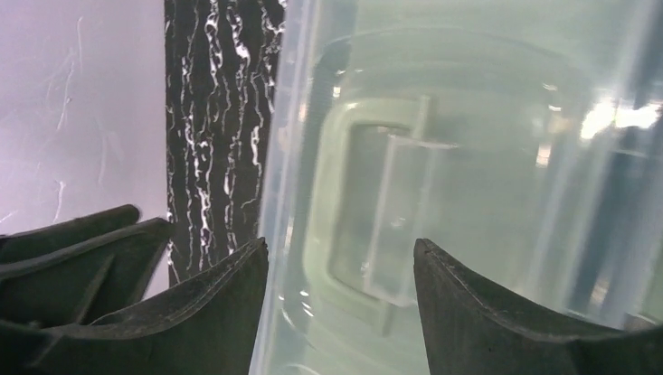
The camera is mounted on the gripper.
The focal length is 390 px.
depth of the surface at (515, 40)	15.6 centimeters.
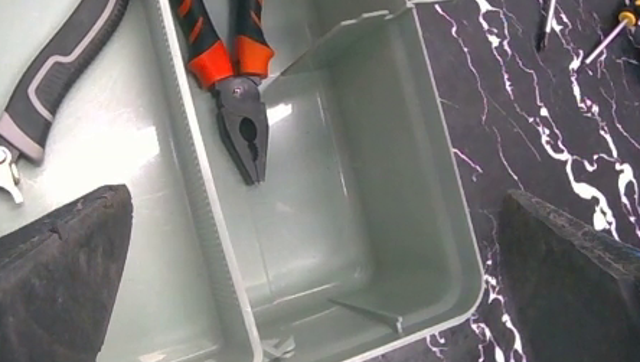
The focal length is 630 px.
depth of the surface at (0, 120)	22.8 centimeters.
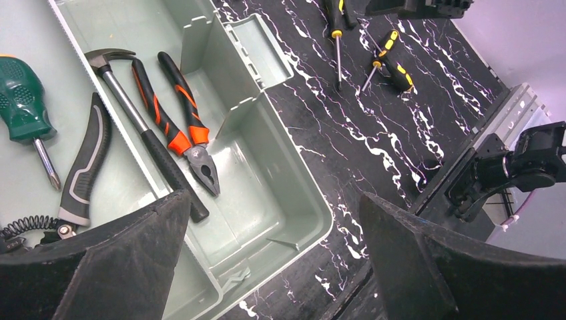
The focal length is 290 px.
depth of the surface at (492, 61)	65.7 centimeters.
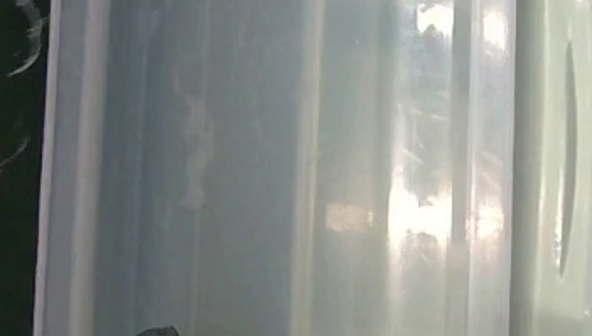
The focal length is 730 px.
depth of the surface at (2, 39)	29.9 centimeters.
